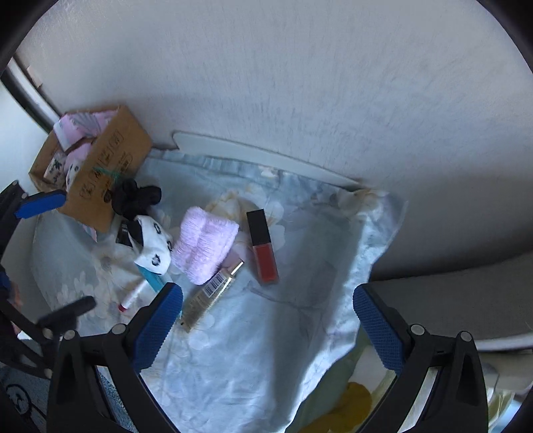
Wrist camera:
What's the minimum gripper opening that fits around the fluffy pink cloth at (x=206, y=239)? Measure in meters.
Answer: 0.046 metres.
quick check: the fluffy pink cloth at (x=206, y=239) or the brown cardboard box at (x=123, y=146) closer to cam?
Answer: The fluffy pink cloth.
